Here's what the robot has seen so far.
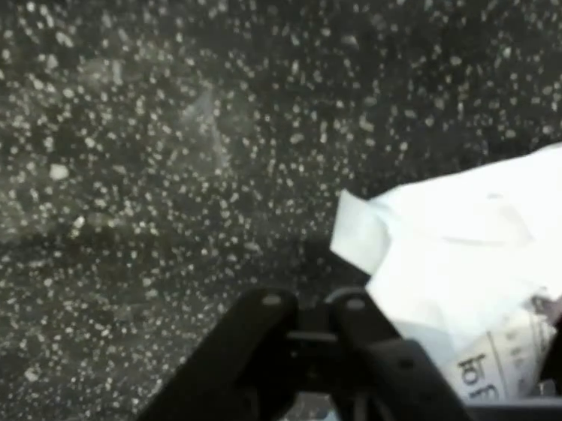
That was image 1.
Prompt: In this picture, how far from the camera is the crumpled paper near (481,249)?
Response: 13.5 centimetres

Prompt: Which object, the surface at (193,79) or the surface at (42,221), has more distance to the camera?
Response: the surface at (42,221)

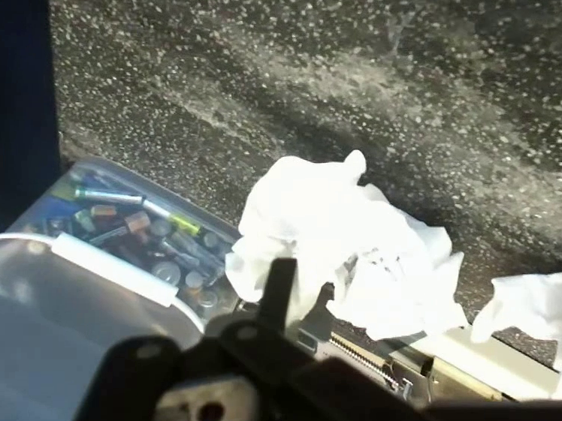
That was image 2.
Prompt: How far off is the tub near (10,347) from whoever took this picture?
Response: 34.1 centimetres

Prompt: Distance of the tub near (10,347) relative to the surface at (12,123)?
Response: 43.1 centimetres

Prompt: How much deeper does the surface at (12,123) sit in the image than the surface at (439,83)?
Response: 46.9 centimetres

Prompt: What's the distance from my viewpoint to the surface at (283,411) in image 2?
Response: 9.5 centimetres

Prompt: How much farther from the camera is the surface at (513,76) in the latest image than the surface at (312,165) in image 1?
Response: 5.7 centimetres

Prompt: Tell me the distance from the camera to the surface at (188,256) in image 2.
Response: 38.4 centimetres

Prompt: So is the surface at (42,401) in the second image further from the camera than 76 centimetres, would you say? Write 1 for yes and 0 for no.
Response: 0

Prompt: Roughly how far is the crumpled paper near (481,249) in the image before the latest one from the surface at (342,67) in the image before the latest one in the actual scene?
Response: 5.8 centimetres

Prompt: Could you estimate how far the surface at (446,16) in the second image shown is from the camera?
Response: 20.1 centimetres

